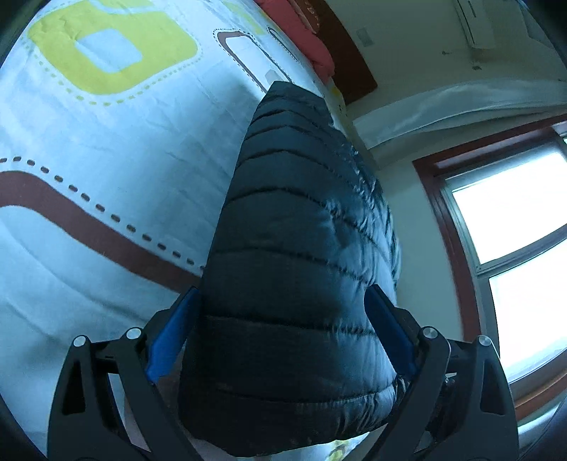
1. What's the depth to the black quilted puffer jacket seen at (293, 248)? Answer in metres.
roughly 0.120 m
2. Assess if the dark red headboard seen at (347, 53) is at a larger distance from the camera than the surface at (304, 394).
yep
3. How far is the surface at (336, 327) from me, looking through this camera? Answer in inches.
roughly 4.2 in
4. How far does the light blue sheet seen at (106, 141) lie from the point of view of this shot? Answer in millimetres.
roughly 108 mm
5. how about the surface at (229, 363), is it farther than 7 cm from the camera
yep
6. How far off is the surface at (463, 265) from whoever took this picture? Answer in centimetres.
roughly 60.3 cm
